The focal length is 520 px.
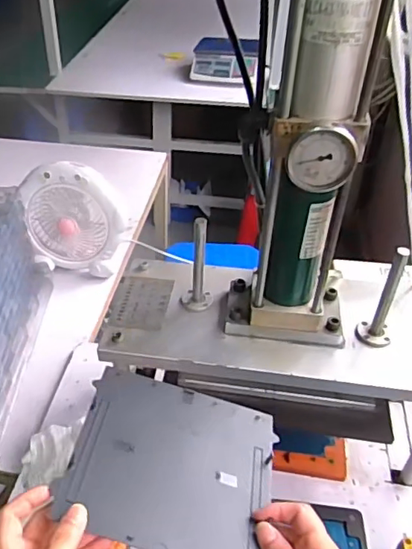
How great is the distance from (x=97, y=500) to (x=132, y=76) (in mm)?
1954

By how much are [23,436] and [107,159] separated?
98.4cm

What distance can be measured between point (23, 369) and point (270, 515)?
0.63 m

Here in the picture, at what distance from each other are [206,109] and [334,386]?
159.2cm

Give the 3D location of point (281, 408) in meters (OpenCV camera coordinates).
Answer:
(0.107, 0.199, 0.761)

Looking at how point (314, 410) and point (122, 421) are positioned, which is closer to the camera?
point (122, 421)

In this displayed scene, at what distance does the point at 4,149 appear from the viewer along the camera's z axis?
1.62 meters

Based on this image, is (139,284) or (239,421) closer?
(239,421)

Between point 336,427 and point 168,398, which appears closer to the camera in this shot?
point 168,398

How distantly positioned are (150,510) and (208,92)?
1.80 meters

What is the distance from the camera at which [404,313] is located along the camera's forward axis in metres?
0.79

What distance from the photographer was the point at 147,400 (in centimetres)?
51.9

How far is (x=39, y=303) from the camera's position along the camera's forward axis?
1.06 metres

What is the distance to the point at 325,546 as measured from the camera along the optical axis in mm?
416

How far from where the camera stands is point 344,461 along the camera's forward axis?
0.82 meters

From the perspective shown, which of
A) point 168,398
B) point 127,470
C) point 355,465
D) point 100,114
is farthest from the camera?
point 100,114

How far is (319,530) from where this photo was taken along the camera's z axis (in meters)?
0.42

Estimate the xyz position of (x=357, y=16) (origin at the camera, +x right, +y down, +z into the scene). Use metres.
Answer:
(0.130, -0.225, 0.493)

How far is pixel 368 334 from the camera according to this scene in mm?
729

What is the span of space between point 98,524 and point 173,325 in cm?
34.7

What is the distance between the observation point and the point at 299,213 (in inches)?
24.56

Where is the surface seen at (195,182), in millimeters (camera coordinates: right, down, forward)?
(-68, -449, 2675)

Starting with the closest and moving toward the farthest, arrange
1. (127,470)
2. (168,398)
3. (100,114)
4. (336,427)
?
(127,470)
(168,398)
(336,427)
(100,114)
